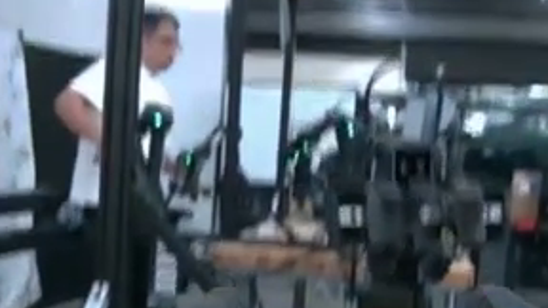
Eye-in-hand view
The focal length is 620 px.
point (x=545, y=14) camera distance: 3.95 m
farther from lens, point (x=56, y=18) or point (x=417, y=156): point (x=56, y=18)
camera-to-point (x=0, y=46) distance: 3.62 m
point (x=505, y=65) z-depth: 4.00 m
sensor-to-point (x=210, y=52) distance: 3.30 m
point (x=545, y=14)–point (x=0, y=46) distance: 3.29 m
